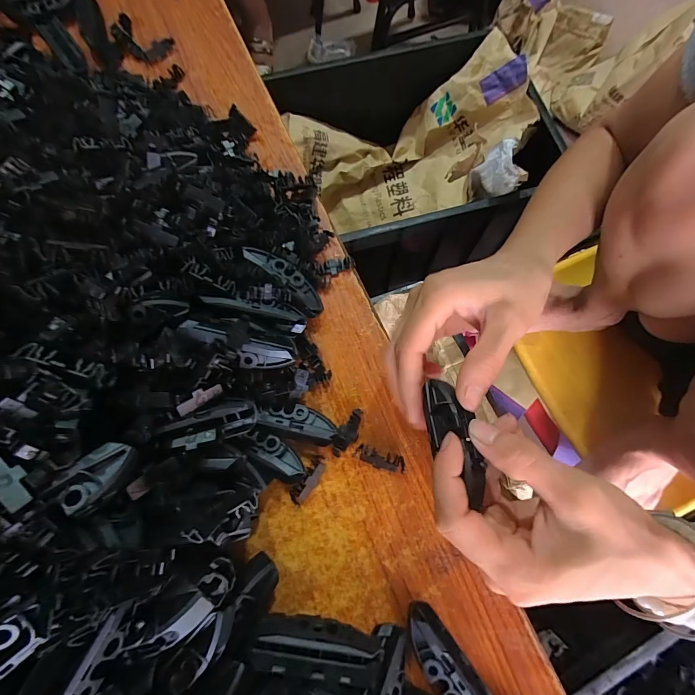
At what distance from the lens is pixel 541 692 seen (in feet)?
0.691

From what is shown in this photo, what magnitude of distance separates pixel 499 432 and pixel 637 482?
343 millimetres

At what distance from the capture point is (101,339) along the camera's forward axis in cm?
18.7

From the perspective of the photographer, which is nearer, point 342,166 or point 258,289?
point 258,289

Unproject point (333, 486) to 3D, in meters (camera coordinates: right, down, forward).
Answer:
(-0.009, 0.095, 0.245)

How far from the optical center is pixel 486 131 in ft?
2.605

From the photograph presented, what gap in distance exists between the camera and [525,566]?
0.500ft

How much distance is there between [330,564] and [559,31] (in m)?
1.478

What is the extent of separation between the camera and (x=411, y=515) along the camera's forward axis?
0.784 ft

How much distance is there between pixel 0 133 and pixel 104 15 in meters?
0.277

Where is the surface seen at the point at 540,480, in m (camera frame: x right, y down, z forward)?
(0.088, 0.061, 0.162)

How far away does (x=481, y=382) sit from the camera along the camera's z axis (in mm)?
188

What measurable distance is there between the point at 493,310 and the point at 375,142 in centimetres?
87.2

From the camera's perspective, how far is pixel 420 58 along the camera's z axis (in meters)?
0.756

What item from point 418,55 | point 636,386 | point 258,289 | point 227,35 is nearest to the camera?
point 258,289

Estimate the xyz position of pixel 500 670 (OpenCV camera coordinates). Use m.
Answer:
(0.092, 0.194, 0.214)

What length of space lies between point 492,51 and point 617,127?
63.8cm

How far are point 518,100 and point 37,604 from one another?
961 mm

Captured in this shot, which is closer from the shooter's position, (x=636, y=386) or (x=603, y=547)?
(x=603, y=547)

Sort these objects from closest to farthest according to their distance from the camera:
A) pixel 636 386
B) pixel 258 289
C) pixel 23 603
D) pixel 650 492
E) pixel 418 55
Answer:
1. pixel 23 603
2. pixel 258 289
3. pixel 650 492
4. pixel 636 386
5. pixel 418 55

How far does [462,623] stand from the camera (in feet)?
0.728

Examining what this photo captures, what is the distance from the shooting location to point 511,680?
213 millimetres

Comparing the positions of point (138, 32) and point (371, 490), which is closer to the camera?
point (371, 490)
